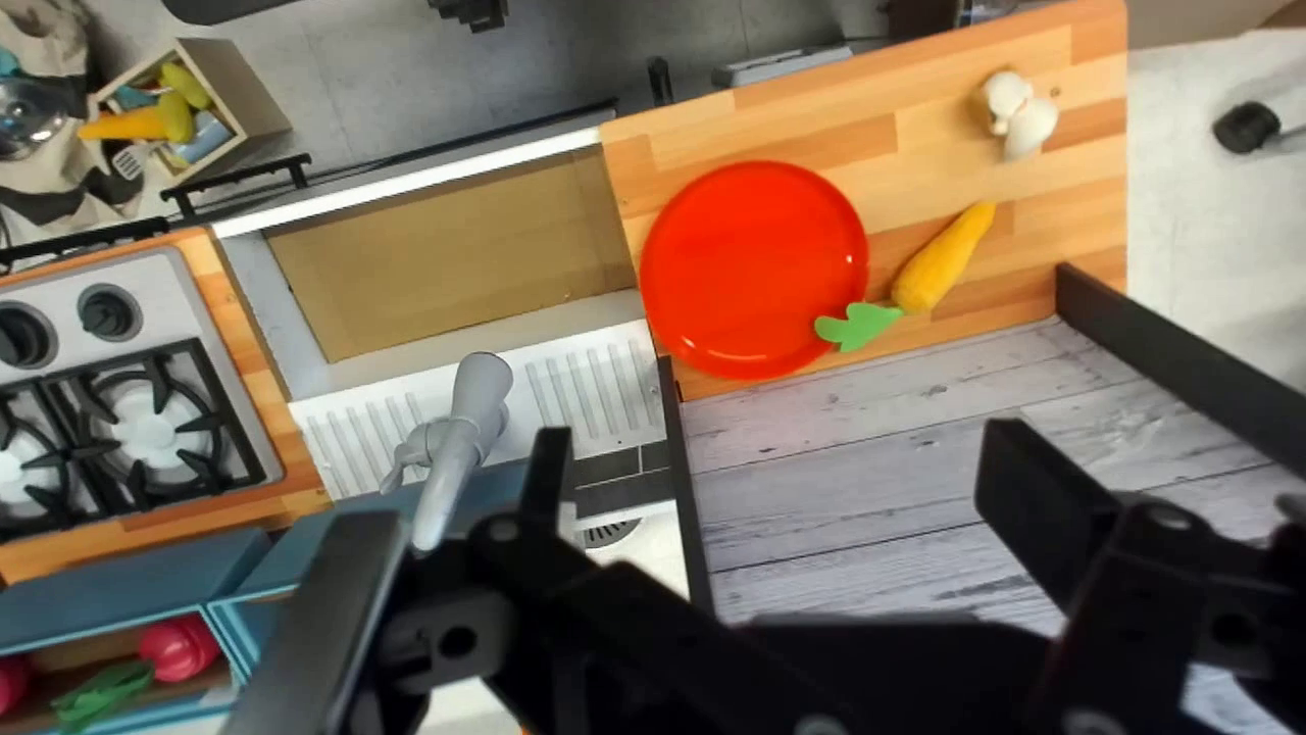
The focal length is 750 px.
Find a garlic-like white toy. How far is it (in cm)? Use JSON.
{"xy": [1022, 113], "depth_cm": 54.3}
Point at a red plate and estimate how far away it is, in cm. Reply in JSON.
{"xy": [755, 246], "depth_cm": 59.3}
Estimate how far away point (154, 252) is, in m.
0.586
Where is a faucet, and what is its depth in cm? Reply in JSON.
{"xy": [446, 445], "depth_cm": 51.3}
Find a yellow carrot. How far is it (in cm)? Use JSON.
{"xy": [936, 266], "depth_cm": 58.1}
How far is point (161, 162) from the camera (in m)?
0.950
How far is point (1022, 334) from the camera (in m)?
0.612
